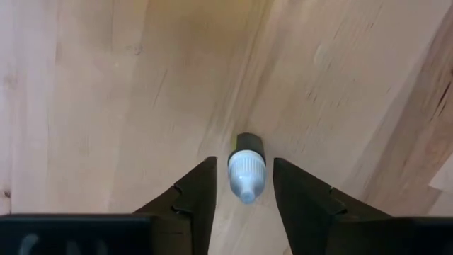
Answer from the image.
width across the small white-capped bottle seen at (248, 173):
1.6 cm
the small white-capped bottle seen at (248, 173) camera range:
9.6 cm
